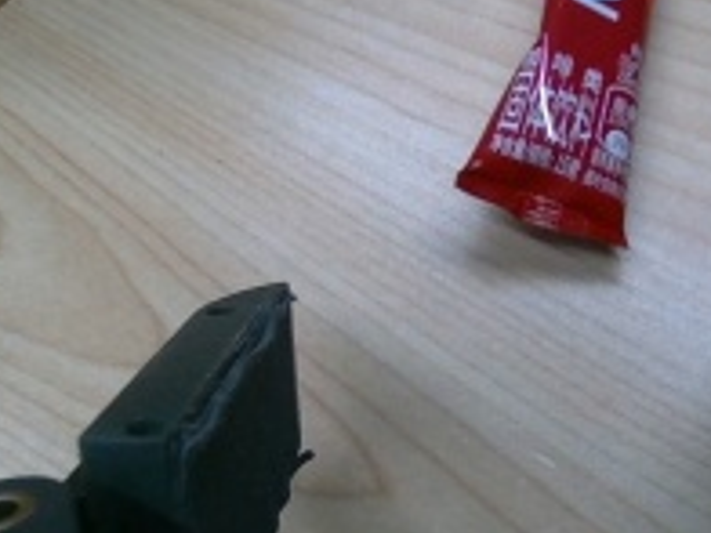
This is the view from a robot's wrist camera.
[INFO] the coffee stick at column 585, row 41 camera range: 12 centimetres.
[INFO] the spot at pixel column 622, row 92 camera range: 12 centimetres.
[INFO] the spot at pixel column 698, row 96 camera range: 13 centimetres.
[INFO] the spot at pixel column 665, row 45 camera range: 13 centimetres.
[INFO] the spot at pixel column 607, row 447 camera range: 11 centimetres.
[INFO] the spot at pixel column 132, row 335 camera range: 13 centimetres.
